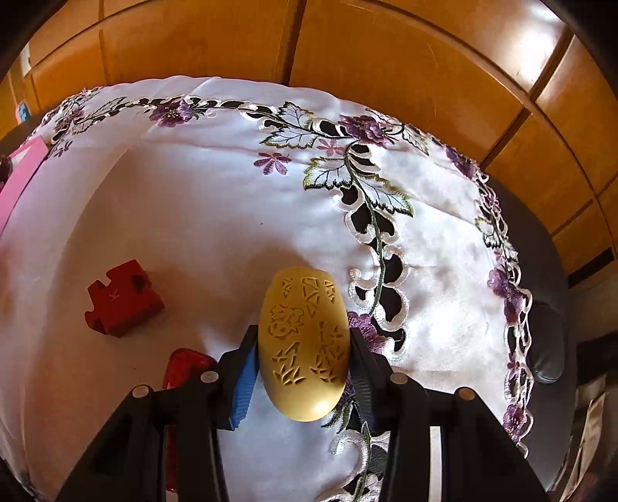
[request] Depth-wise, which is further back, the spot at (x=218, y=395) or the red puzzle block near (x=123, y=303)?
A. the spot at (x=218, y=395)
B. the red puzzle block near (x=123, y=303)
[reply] B
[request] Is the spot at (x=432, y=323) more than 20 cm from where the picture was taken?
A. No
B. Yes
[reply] A
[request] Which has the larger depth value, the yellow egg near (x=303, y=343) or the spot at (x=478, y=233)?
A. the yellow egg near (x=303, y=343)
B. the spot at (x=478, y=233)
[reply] B
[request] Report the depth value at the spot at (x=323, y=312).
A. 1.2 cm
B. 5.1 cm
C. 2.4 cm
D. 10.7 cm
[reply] D
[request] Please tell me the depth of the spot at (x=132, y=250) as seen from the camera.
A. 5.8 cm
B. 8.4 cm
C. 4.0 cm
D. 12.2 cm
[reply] D
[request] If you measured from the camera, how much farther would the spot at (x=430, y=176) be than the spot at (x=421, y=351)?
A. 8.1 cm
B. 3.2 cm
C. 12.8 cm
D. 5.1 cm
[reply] A
